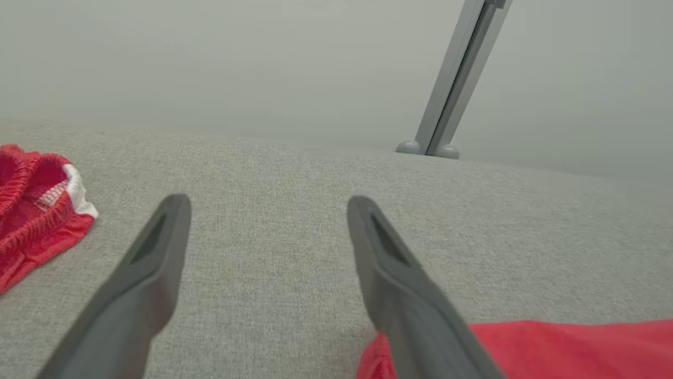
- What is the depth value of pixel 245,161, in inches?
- 13.5 in, roughly.
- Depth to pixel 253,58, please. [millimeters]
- About 603 mm.
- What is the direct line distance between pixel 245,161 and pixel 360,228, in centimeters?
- Straight line: 26.3 cm.
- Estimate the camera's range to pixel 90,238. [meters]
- I'd estimate 0.225 m.
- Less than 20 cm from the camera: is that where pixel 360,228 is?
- yes
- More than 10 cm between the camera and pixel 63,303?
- yes
